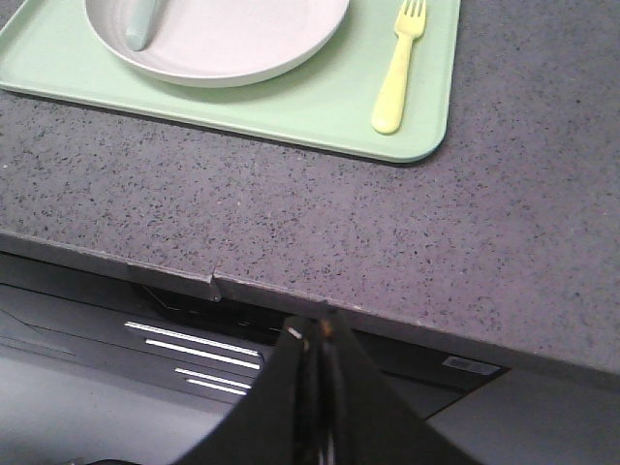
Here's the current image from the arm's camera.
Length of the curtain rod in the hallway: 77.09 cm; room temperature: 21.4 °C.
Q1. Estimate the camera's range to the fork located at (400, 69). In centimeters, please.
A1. It's roughly 39.2 centimetres from the lens.

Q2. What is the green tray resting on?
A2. A speckled grey countertop

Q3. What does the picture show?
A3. A pale round dish and a yellow fork sit on a light green tray on a speckled countertop, with a dark, blurry gripper at the bottom of the view.

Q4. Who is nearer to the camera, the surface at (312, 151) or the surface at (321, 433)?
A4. The surface at (321, 433) sits closer.

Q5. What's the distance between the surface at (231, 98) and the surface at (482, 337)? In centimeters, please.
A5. Around 25.3 centimetres, point to point.

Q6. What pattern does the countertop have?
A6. Fine dark and light speckles

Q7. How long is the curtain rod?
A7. The curtain rod is 77.09 cm long.

